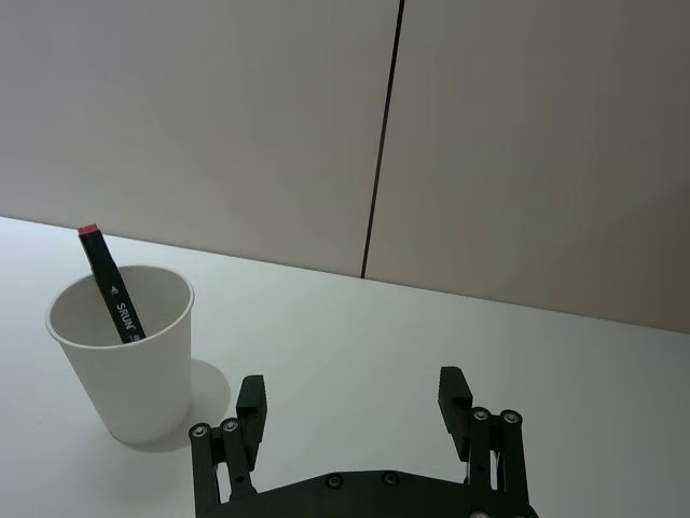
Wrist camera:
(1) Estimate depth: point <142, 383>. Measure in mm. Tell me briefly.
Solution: Roughly 273 mm from the viewpoint.
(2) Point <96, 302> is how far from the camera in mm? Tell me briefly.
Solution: Approximately 307 mm.
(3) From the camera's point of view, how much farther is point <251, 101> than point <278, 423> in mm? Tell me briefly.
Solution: 84 mm.
